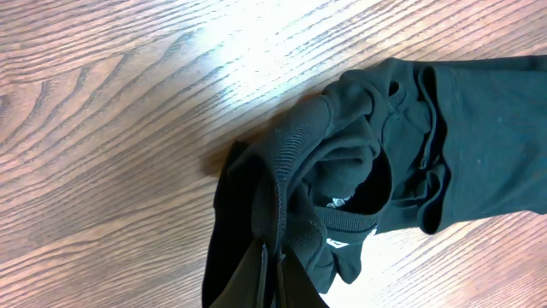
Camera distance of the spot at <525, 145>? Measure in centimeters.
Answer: 29.7 centimeters.
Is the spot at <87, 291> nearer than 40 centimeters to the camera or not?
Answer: Yes.
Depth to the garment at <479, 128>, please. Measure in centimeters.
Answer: 28.1 centimeters.
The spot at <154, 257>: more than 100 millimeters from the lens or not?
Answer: Yes.
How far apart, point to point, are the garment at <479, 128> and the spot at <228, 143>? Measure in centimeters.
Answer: 25.3 centimeters.
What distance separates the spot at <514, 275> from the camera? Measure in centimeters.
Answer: 35.4 centimeters.
